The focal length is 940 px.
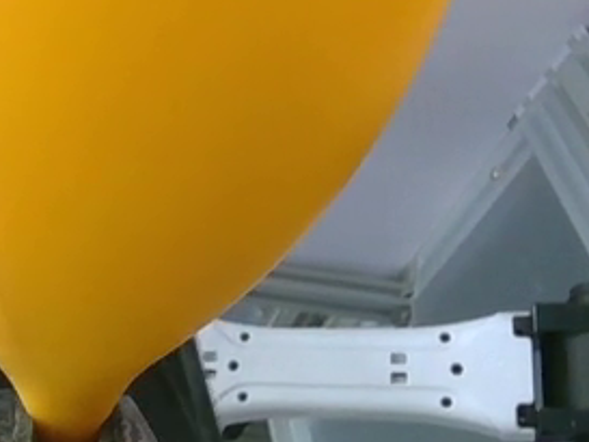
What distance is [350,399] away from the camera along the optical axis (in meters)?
0.53

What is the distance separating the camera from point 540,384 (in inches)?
20.28

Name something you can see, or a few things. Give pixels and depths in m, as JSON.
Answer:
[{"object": "bowl", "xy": [80, 1], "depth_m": 0.073}]

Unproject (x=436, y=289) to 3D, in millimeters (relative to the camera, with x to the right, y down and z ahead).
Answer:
(121, 62, 887)

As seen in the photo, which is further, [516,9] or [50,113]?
[516,9]

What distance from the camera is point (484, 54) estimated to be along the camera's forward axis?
2.497 feet

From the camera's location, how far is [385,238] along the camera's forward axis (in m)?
0.90

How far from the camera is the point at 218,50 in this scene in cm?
8.0

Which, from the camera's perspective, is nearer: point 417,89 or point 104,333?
point 104,333

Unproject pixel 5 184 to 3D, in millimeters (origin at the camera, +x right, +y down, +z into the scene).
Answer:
(-25, -3, 80)

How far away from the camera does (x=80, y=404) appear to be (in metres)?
0.10

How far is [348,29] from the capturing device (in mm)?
85

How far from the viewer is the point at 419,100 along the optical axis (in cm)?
78.4

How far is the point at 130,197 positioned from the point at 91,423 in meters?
0.04

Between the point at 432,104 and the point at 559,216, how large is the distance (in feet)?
0.42

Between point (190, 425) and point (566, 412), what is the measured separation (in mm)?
369

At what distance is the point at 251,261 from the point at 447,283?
790mm

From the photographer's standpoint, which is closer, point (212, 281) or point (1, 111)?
point (1, 111)
